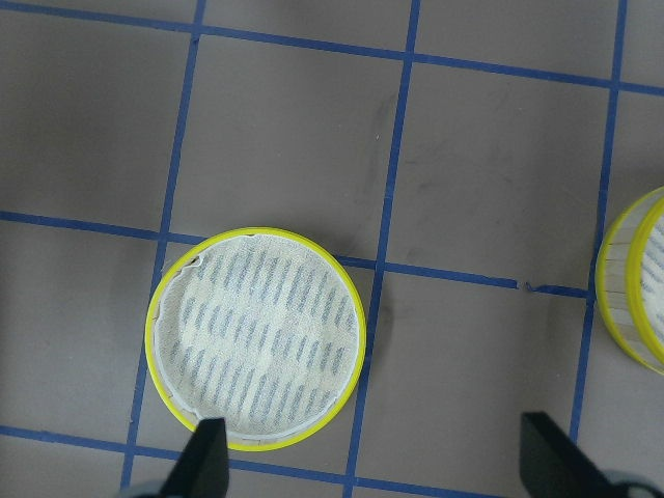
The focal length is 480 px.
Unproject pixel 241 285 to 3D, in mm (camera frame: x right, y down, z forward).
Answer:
(-103, 43, 511)

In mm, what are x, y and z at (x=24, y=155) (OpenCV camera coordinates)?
(-357, -103, 543)

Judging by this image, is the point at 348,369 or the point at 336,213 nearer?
the point at 348,369

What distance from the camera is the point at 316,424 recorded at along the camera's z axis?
0.480 m

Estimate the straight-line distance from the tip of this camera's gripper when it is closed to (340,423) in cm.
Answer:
39.7

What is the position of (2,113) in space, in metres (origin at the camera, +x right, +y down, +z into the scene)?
(-0.384, -0.151, 0.545)

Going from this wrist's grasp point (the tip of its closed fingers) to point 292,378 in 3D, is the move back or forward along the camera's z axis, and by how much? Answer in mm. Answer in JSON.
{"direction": "forward", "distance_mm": 349}

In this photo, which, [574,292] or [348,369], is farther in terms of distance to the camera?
[574,292]

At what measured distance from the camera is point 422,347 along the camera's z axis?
535 mm

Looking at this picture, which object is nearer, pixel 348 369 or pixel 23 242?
pixel 348 369

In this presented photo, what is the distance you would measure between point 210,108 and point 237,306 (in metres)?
0.227

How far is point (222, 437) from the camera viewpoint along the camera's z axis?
13.8 cm

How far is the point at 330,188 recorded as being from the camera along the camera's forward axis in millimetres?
542

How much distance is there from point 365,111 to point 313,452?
1.269ft

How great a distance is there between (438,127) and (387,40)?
115 millimetres

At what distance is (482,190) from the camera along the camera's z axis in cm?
54.2

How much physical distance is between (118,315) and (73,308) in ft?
0.172

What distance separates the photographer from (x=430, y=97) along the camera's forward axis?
54.6 centimetres

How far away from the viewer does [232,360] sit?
509 mm

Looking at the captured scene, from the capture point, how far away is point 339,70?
547mm

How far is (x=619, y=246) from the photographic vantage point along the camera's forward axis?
0.515 m

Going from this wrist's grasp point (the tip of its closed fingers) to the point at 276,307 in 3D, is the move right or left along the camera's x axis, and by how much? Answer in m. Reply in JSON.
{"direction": "left", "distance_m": 0.077}

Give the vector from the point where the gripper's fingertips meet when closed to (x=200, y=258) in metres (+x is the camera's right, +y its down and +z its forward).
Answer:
(-0.153, -0.047, 0.336)

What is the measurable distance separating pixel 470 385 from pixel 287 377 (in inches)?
7.99

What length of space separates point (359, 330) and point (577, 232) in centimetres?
27.5
